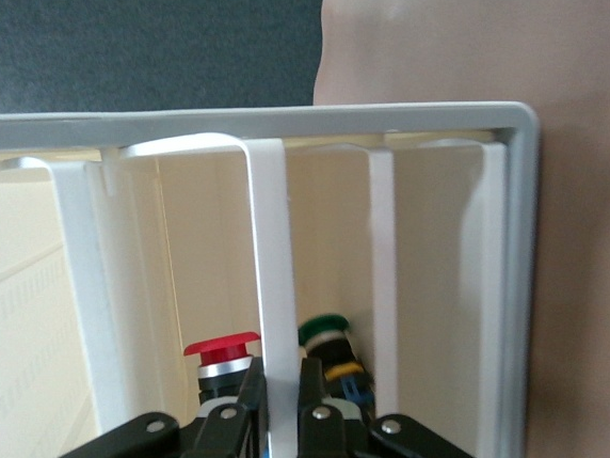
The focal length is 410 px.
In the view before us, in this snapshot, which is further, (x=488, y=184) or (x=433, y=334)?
(x=433, y=334)

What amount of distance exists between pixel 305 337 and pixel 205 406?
0.465 feet

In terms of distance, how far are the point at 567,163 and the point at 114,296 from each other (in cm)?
22.0

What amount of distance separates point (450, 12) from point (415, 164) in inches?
4.66

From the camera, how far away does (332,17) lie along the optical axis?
51.8 cm

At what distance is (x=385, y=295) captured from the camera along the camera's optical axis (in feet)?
0.689

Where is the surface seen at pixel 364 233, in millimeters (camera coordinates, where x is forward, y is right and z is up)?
(223, 32, -2)

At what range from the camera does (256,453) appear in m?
0.129

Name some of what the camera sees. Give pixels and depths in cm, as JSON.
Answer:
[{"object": "white plate", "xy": [273, 257], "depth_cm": 14.0}, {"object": "button", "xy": [220, 351], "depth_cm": 19.7}]

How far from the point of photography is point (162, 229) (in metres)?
0.272

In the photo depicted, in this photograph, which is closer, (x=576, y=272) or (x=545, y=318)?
(x=576, y=272)

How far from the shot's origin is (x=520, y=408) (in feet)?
0.775

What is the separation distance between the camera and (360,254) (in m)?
0.234

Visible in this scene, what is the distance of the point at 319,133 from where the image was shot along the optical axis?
184 millimetres

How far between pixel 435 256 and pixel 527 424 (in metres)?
0.113

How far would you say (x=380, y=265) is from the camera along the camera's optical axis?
0.208 m

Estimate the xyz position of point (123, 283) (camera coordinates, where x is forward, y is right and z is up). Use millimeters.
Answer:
(180, -79, -24)

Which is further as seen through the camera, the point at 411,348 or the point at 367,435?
the point at 411,348
